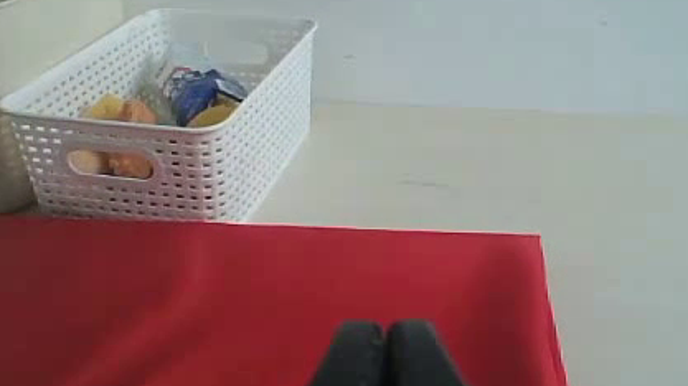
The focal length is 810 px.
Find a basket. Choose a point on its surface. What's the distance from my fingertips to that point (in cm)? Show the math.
Where the fingertips would meet: at (389, 382), depth: about 12.0 cm
Basket: at (212, 174), depth: about 47.9 cm
Ahead = object depth - fingertip depth = 47.9 - 12.0 = 35.9 cm
Right of the fingertips: about -10.0 cm
Down from the fingertips: about -2.2 cm
Distance = sqrt(ahead^2 + right^2 + down^2) = sqrt(35.9^2 + (-10.0)^2 + (-2.2)^2) = 37.3 cm
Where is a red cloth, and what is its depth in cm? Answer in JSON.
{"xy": [109, 367], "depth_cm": 40.1}
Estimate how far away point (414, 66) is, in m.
0.687
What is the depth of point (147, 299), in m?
0.445
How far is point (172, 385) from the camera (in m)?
0.392
